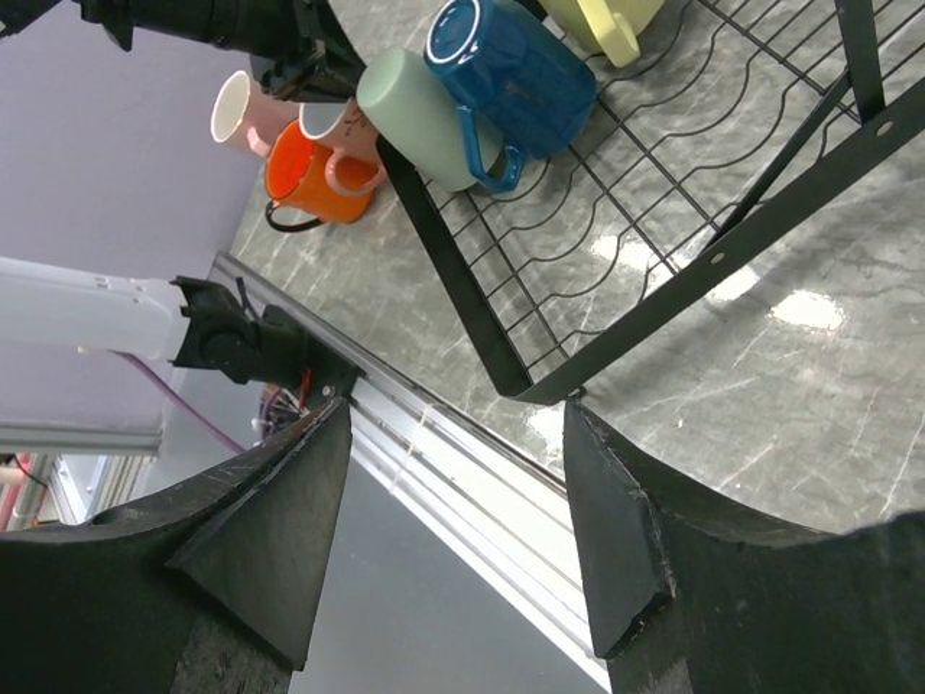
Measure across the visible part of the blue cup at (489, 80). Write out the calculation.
True size ≈ 12.3 cm
Endpoints: (434, 25), (559, 150)
Apparent size = √((559 − 434)² + (150 − 25)²) = 177 px
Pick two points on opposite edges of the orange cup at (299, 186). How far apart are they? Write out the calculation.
True size ≈ 9.6 cm
Endpoints: (269, 156), (333, 220)
Apparent size = √((333 − 269)² + (220 − 156)²) = 91 px
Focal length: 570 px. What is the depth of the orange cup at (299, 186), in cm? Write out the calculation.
Depth = focal length × true size ÷ apparent size = 570 × 9.6 ÷ 91 = 60.1 cm
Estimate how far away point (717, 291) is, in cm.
36.2
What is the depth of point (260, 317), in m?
0.695
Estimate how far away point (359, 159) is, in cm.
54.3
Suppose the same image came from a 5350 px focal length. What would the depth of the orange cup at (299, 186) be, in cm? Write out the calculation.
Depth = focal length × true size ÷ apparent size = 5350 × 9.6 ÷ 91 = 564.4 cm
